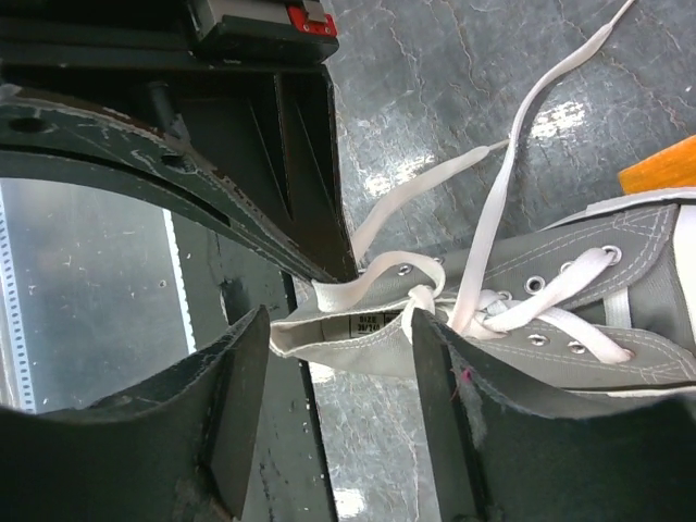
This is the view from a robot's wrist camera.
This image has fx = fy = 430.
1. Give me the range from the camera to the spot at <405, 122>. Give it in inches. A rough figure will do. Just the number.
11
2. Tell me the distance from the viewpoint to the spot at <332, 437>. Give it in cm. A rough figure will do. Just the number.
31
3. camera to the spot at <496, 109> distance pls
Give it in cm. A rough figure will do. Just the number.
24
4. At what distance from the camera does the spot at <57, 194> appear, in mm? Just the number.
505
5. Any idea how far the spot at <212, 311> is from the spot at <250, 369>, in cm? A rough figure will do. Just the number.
27
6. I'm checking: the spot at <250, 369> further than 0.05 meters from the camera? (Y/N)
Y
